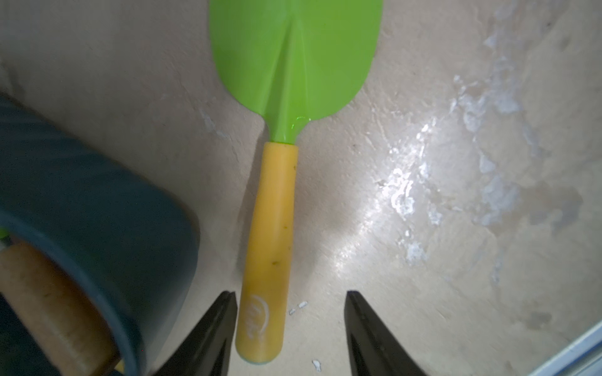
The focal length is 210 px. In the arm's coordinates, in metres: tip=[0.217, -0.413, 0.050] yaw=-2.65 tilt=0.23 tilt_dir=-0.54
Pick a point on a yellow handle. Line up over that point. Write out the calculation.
Yellow handle: at (270, 243)
Going straight down, the gripper lands at: (292, 291)
Gap right in the image ~ -0.010 m
Gap up in the image ~ 0.024 m
Image right, in the arm's axes = (cos(yaw), sin(yaw)) = (cos(-2.65), sin(-2.65)) = (-0.882, -0.472)
Image up, in the arm's axes = (-sin(yaw), cos(yaw)) = (0.472, -0.882)
Move = gap right * image right + gap up * image up = -0.010 * (-0.882, -0.472) + 0.024 * (0.472, -0.882) = (0.020, -0.016) m
Target = tip + move = (0.217, -0.413) + (0.020, -0.016) = (0.237, -0.429) m
Distance to move = sqrt(0.020**2 + (-0.016)**2) = 0.026 m
Lined up to begin with (within 0.02 m)? 0.026 >= 0.02, so no
